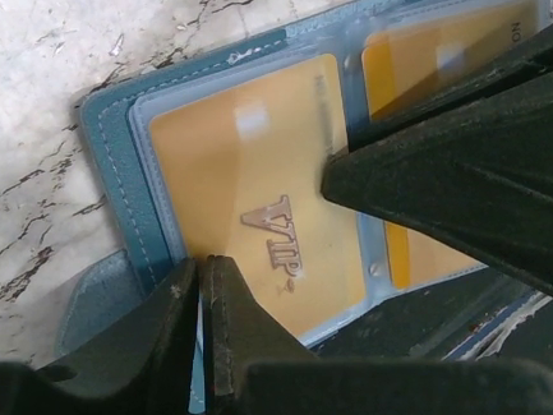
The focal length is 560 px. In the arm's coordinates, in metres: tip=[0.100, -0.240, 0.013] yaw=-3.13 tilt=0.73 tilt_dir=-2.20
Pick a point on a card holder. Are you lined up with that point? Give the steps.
Card holder: pixel (110, 174)
Spot straight below the gripper: (188, 256)
Offset right in the image ≈ -0.023 m
Offset up in the image ≈ 0.028 m
Image right, in the arm's axes = (cos(yaw), sin(yaw)) = (cos(-3.13), sin(-3.13)) = (-1.000, -0.012)
Image up, in the arm's axes = (-sin(yaw), cos(yaw)) = (0.012, -1.000)
Move = offset right × image right + offset up × image up = -0.023 × (-1.000, -0.012) + 0.028 × (0.012, -1.000) = (0.023, -0.028) m
Goal = tip + move = (0.100, -0.240) + (0.023, -0.028) = (0.123, -0.268) m
Distance to move = √(0.023² + (-0.028)²) = 0.036 m
Lined up (within 0.02 m)? 0.036 ≥ 0.02, so no
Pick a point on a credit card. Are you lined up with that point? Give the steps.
Credit card: pixel (243, 178)
Spot straight below the gripper: (188, 256)
Offset right in the image ≈ 0.012 m
Offset up in the image ≈ 0.023 m
Image right, in the arm's axes = (cos(yaw), sin(yaw)) = (cos(-3.13), sin(-3.13)) = (-1.000, -0.012)
Image up, in the arm's axes = (-sin(yaw), cos(yaw)) = (0.012, -1.000)
Move = offset right × image right + offset up × image up = 0.012 × (-1.000, -0.012) + 0.023 × (0.012, -1.000) = (-0.012, -0.023) m
Goal = tip + move = (0.100, -0.240) + (-0.012, -0.023) = (0.088, -0.263) m
Distance to move = √((-0.012)² + (-0.023)²) = 0.026 m
Lined up (within 0.02 m)? 0.026 ≥ 0.02, so no
